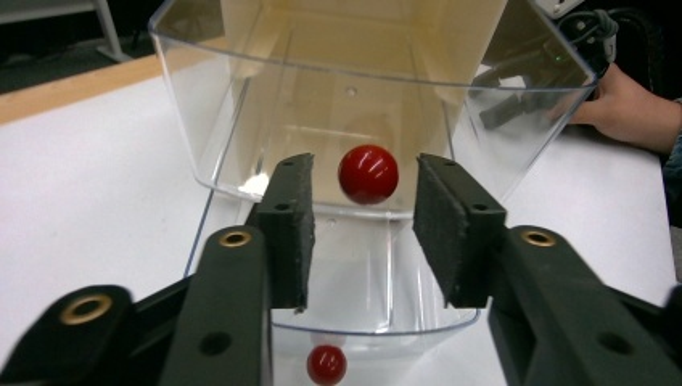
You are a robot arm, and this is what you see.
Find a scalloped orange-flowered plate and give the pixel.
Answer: I can't see the scalloped orange-flowered plate here.
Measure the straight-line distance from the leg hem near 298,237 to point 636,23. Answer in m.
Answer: I can't spot any leg hem.
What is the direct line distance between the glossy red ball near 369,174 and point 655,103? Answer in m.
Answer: approximately 0.416 m
